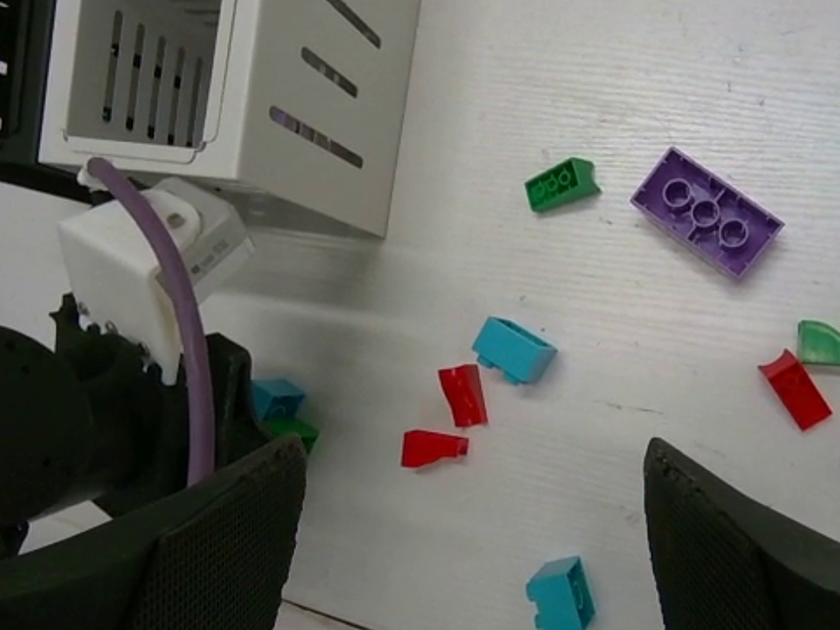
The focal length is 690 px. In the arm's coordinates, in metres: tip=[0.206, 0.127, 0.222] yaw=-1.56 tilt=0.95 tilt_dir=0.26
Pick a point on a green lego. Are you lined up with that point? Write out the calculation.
Green lego: pixel (567, 182)
Spot straight below the gripper: (625, 418)
Offset right in the picture: about -0.026 m
Offset up in the picture: about 0.117 m
Picture right, in the arm's axes = (cos(yaw), sin(yaw)) = (cos(-1.56), sin(-1.56)) = (0.011, -1.000)
Picture up, in the arm's axes = (-sin(yaw), cos(yaw)) = (1.000, 0.011)
Move = offset right * picture right + offset up * picture up = -0.026 * (0.011, -1.000) + 0.117 * (1.000, 0.011) = (0.117, 0.027) m
New position = tip + move = (0.206, 0.127) + (0.117, 0.027) = (0.323, 0.154) m
Distance to move = sqrt(0.117^2 + 0.027^2) = 0.120 m
Lined up (within 0.02 m)? 0.120 >= 0.02, so no
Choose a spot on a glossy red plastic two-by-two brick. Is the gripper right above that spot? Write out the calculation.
Glossy red plastic two-by-two brick: pixel (786, 373)
Spot straight below the gripper: (625, 418)
Offset right in the picture: about 0.076 m
Offset up in the picture: about 0.022 m
Picture right, in the arm's axes = (cos(yaw), sin(yaw)) = (cos(-1.56), sin(-1.56)) = (0.011, -1.000)
Picture up, in the arm's axes = (-sin(yaw), cos(yaw)) = (1.000, 0.011)
Move = offset right * picture right + offset up * picture up = 0.076 * (0.011, -1.000) + 0.022 * (1.000, 0.011) = (0.023, -0.076) m
New position = tip + move = (0.206, 0.127) + (0.023, -0.076) = (0.229, 0.051) m
Distance to move = sqrt(0.023^2 + (-0.076)^2) = 0.079 m
Lined up (within 0.02 m)? 0.079 >= 0.02, so no
